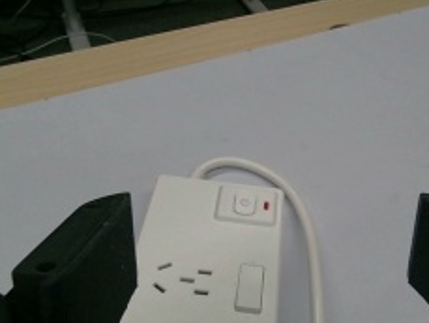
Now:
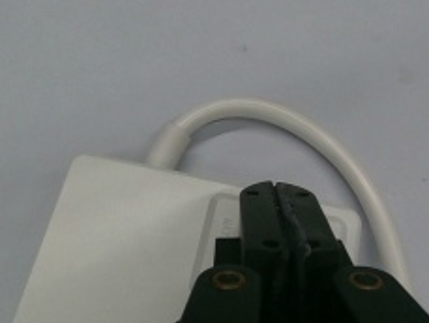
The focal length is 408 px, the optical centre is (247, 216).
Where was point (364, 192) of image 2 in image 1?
[289, 190]
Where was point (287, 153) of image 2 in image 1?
[252, 180]
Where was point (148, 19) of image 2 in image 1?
[180, 130]
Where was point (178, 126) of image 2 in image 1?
[201, 168]
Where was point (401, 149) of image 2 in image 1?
[306, 175]
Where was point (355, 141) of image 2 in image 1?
[284, 174]
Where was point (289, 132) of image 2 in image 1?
[252, 171]
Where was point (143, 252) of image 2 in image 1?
[194, 207]
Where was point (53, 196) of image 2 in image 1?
[141, 203]
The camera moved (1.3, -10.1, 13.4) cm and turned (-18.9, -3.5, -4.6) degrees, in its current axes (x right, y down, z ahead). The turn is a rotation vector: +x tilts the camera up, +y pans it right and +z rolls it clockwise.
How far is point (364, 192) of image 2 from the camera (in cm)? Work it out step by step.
Same point in image 1: (289, 190)
Lens distortion: small
Without the rotation = (289, 190) rotated by (18.9, 3.5, 4.6) degrees = (327, 51)
Disparity in y = 51 - 192 = -141 px
Pixels from centre = 51 - 216 = -165 px
Depth = (focal length * move down - pixels from centre * move ahead) / disparity = (408 * (-10.1) - (-165) * 13.4) / (-141) = (-4120.8 - (-2211)) / (-141) = -1909.8 / (-141) = 13.5 cm
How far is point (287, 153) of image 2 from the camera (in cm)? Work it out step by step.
Same point in image 1: (252, 180)
Lens distortion: small
Without the rotation = (252, 180) rotated by (18.9, 3.5, 4.6) degrees = (288, 36)
Disparity in y = 36 - 153 = -117 px
Pixels from centre = 36 - 216 = -180 px
Depth = (focal length * move down - pixels from centre * move ahead) / disparity = (408 * (-10.1) - (-180) * 13.4) / (-117) = (-4120.8 - (-2412)) / (-117) = -1708.8 / (-117) = 14.6 cm
